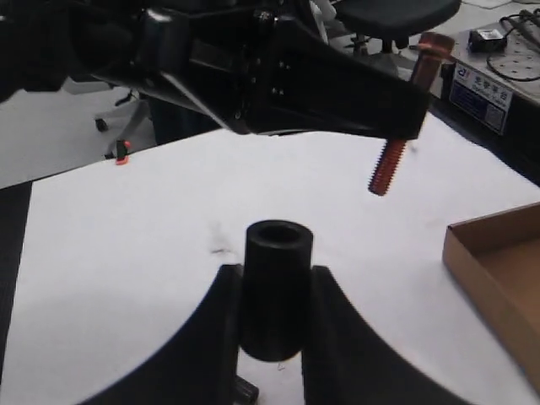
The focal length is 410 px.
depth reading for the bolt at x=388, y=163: 0.178 m
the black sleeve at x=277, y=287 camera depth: 0.101 m
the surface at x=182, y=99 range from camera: 0.202 m
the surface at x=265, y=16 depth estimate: 0.166 m
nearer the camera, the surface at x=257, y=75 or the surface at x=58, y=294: the surface at x=257, y=75
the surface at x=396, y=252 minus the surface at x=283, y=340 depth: 0.324 m
